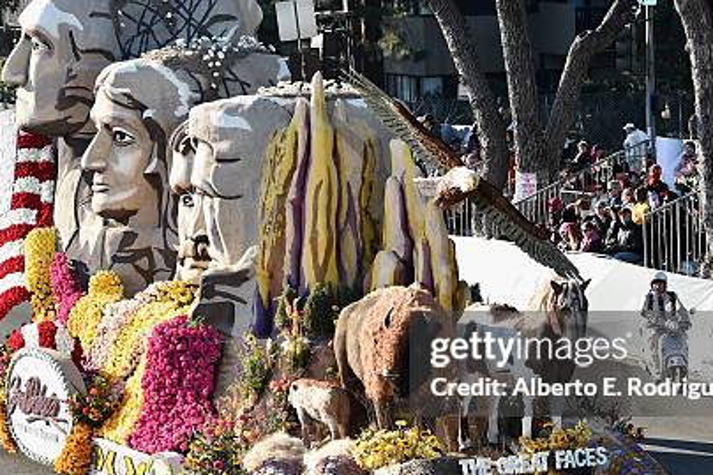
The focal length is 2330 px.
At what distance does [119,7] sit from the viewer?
94.3ft

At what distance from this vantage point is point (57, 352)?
25501 millimetres

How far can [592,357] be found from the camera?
21.9 m

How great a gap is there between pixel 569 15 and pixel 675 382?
117 feet

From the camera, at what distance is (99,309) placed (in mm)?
26135

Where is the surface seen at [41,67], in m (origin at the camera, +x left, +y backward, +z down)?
(3.83, -28.24, -2.06)

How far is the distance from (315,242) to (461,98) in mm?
35974

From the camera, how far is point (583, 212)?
37.0 m

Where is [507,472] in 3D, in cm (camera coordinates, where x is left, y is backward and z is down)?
(-135, -2080, 210)

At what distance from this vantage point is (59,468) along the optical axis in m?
24.6

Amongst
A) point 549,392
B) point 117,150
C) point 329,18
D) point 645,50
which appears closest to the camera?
point 549,392

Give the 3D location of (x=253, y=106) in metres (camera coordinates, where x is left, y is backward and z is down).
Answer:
(1.05, -23.72, -1.33)

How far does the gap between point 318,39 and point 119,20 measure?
9248 millimetres

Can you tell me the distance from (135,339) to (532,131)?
54.7 feet

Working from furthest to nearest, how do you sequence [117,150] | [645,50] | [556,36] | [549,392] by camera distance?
[556,36], [645,50], [117,150], [549,392]

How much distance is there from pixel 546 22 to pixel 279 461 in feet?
144

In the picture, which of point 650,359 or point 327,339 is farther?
point 650,359

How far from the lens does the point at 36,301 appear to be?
2785 centimetres

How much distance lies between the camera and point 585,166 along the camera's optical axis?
4397 centimetres

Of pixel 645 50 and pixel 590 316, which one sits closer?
pixel 590 316

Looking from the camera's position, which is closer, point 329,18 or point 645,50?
point 329,18

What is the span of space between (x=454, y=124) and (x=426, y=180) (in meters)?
35.8

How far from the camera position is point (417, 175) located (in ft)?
76.1
